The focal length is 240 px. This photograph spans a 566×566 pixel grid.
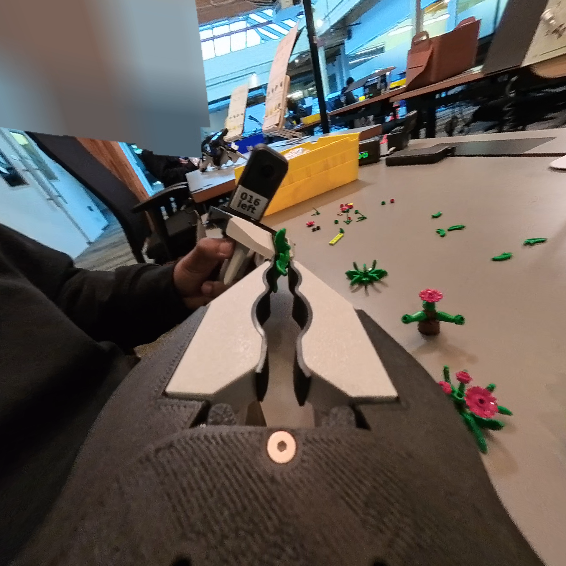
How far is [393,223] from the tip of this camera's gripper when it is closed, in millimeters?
282

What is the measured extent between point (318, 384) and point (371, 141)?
780mm

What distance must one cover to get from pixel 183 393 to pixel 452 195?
47.8 cm

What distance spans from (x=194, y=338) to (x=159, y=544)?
0.05 m

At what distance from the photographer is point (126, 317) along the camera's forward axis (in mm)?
300

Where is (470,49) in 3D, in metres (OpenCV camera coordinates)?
(1.392, -1.733, 1.764)

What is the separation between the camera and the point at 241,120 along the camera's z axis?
7.392 ft

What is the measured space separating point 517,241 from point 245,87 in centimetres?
269.5

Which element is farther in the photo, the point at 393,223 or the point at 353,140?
the point at 353,140

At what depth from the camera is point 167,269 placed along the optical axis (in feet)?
0.96

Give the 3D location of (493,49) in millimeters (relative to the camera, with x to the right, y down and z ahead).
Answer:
(331, -367, 374)

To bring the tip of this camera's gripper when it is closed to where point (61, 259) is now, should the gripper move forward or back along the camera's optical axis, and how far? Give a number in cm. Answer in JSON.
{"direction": "forward", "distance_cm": 15.4}

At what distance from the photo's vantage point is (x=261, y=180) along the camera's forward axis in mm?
277

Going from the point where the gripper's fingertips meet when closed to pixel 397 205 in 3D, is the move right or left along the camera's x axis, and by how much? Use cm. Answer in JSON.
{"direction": "right", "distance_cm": 20.1}

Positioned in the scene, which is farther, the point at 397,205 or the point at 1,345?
the point at 397,205

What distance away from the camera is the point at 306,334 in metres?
0.08

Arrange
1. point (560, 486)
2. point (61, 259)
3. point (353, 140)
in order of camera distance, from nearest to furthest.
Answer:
point (560, 486), point (61, 259), point (353, 140)

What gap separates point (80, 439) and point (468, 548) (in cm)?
20.7

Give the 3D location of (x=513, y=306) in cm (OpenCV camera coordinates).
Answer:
(18.7, 1.9, 19.3)

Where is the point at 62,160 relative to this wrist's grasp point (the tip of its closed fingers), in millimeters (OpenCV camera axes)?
(-817, -441, 728)

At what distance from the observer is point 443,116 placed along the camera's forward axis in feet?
13.08

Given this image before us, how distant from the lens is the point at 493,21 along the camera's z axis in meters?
4.25

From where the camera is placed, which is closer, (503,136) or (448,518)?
(448,518)

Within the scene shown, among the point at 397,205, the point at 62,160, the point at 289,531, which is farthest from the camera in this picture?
the point at 62,160

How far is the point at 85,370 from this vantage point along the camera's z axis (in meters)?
0.19

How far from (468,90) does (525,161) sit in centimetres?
180.0

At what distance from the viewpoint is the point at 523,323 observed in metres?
0.18
